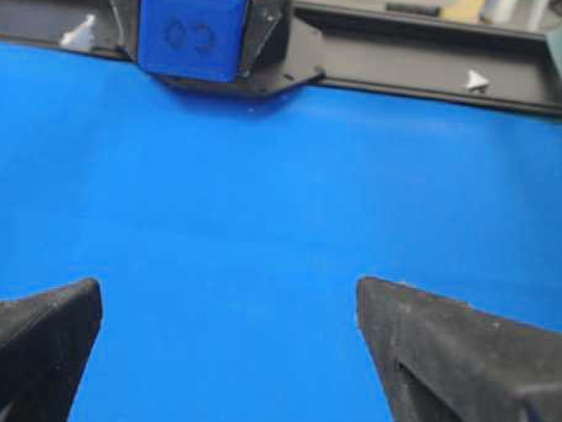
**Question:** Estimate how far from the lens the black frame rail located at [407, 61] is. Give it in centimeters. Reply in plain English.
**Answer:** Depth: 84.5 cm.

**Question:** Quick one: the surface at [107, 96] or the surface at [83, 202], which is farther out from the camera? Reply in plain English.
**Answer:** The surface at [107, 96] is the more distant one.

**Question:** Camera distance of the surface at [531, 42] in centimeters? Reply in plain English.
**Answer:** Roughly 90.7 cm.

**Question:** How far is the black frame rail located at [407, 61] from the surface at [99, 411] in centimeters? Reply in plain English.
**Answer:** 52.8 cm

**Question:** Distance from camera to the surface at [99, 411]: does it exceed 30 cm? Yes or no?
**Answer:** yes

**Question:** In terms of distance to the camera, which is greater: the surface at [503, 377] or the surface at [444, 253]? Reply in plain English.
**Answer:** I'd go with the surface at [444, 253].

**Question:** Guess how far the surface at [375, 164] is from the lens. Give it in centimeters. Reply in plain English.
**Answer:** Maybe 69.3 cm.

